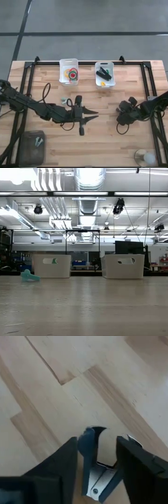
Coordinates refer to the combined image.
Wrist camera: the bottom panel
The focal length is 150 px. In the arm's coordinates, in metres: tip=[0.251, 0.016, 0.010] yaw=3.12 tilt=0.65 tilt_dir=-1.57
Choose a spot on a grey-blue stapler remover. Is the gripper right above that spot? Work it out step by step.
Grey-blue stapler remover: at (97, 462)
Where the gripper would land: (98, 448)
Error right in the image ≈ -0.001 m
Error up in the image ≈ -0.011 m
Image right, in the arm's axes = (cos(yaw), sin(yaw)) = (cos(3.12), sin(3.12)) = (-1.000, 0.022)
Image up, in the arm's axes = (-sin(yaw), cos(yaw)) = (-0.022, -1.000)
Move = error right × image right + error up × image up = -0.001 × (-1.000, 0.022) + (-0.011) × (-0.022, -1.000) = (0.001, 0.011) m
Goal = tip + move = (0.251, 0.016) + (0.001, 0.011) = (0.252, 0.027) m
Distance to move = √(0.001² + 0.011²) = 0.011 m
Lined up (within 0.02 m)? 0.011 < 0.02, so yes
